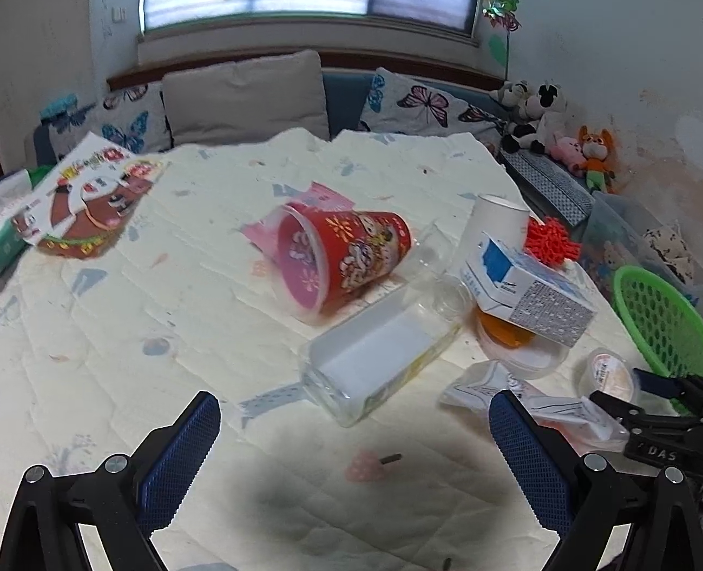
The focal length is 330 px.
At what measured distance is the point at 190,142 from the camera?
3.461ft

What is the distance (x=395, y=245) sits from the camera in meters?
0.287

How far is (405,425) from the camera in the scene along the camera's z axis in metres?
0.215

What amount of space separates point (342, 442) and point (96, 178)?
1.685 ft

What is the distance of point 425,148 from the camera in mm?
582

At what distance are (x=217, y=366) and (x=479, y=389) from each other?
0.620 ft

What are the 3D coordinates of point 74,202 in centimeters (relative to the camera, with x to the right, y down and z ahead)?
(-39.5, -12.5, 34.4)

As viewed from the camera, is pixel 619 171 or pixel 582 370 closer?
pixel 582 370

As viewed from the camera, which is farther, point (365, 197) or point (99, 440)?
point (365, 197)

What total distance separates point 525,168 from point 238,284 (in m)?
1.302

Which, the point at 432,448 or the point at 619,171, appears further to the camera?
the point at 619,171

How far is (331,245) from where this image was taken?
23.8 cm

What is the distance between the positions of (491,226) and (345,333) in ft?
0.510

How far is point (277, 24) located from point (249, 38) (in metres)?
0.178

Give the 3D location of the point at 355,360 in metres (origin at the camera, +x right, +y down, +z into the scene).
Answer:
(0.003, 0.058, 0.252)

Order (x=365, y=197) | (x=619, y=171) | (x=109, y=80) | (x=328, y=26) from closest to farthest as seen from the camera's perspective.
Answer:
(x=365, y=197), (x=619, y=171), (x=109, y=80), (x=328, y=26)

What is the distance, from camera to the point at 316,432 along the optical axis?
0.206m

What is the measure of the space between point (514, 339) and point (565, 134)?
131.8 centimetres

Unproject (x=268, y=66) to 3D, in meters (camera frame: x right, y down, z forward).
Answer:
(-0.293, -0.787, 0.978)

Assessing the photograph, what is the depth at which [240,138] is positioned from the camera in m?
1.059

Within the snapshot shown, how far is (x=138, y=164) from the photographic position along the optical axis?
1.505ft

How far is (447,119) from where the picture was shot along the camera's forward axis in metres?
1.156

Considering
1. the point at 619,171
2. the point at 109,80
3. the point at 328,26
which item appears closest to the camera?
the point at 619,171
